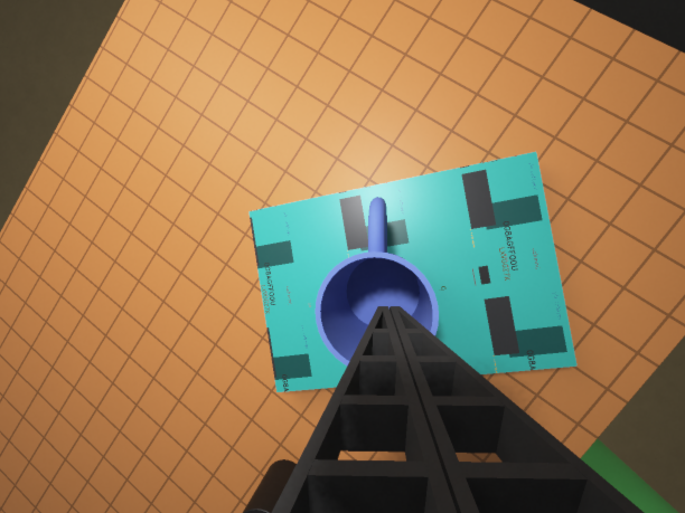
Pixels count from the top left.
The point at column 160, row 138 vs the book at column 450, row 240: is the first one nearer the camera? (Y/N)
N
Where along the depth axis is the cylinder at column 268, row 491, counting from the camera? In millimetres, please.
244mm
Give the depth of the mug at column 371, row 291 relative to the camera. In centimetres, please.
24.1cm
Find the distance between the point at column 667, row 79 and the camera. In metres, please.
0.220m
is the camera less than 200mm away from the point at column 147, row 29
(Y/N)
N
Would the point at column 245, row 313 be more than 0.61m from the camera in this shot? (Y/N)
N
